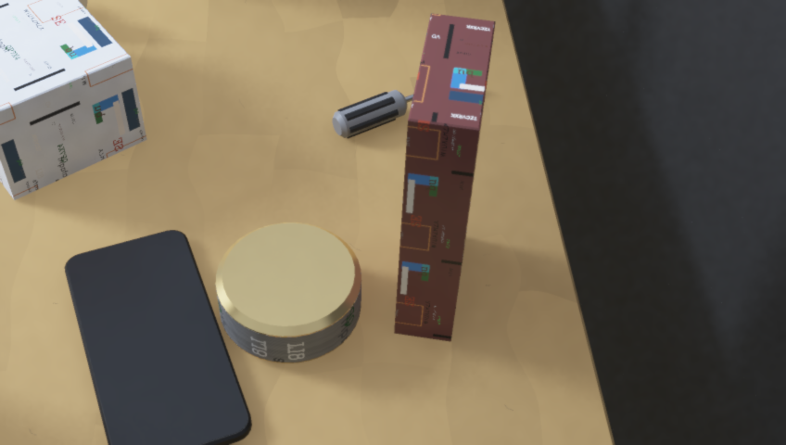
<question>Compute the depth of the spot at pixel column 454, row 29 in camera coordinates. Report lengths in cm.</question>
<answer>The image puts the spot at pixel column 454, row 29 at a depth of 53.5 centimetres.</answer>
<question>i need the depth for the can at column 289, row 292
Report lengths in cm.</question>
<answer>The can at column 289, row 292 is at a depth of 59.2 centimetres.</answer>
<question>Less than 100 centimetres between the lens and the screwdriver at column 370, row 113? Return a boolean.</question>
<answer>true</answer>
<question>What's nearer the camera in this picture, the phone at column 155, row 345 or the box at column 440, row 172?</question>
<answer>Depth-wise, of the phone at column 155, row 345 and the box at column 440, row 172, the nearer is the box.</answer>
<question>Which has the larger distance to the camera, the spot at pixel column 27, row 19 or the spot at pixel column 171, row 418?</question>
<answer>When the spot at pixel column 27, row 19 and the spot at pixel column 171, row 418 are compared by camera distance, the farther is the spot at pixel column 27, row 19.</answer>
